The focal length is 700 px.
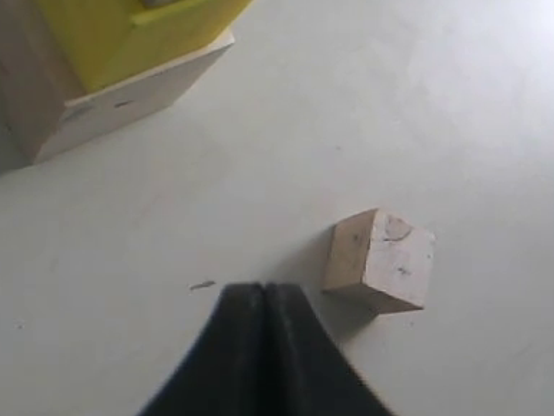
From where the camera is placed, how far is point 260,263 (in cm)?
36.6

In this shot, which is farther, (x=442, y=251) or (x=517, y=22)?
(x=517, y=22)

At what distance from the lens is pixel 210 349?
0.094 m

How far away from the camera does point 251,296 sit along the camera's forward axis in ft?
0.365

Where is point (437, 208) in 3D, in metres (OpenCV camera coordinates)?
(0.096, 0.000, 0.428)

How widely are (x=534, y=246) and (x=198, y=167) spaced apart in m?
0.230

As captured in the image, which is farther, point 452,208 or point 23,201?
point 452,208

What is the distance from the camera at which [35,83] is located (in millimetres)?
270

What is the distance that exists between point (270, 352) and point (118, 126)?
0.862 ft

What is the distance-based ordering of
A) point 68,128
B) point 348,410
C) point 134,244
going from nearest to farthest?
point 348,410
point 68,128
point 134,244

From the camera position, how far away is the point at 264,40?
398 millimetres

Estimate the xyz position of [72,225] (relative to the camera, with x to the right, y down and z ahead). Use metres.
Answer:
(-0.094, 0.008, 0.326)

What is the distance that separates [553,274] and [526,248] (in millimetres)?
26

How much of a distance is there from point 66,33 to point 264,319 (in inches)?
7.05

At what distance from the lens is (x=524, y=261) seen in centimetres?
45.1

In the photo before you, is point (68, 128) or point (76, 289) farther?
point (76, 289)

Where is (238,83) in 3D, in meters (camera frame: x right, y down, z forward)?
(-0.021, -0.068, 0.384)

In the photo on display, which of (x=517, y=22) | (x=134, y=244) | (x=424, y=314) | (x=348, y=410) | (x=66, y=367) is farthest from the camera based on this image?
(x=517, y=22)

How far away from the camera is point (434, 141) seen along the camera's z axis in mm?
440

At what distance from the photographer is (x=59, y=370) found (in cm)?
31.1

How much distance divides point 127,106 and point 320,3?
0.169m

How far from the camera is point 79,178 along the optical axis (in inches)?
13.06

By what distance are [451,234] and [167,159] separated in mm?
181
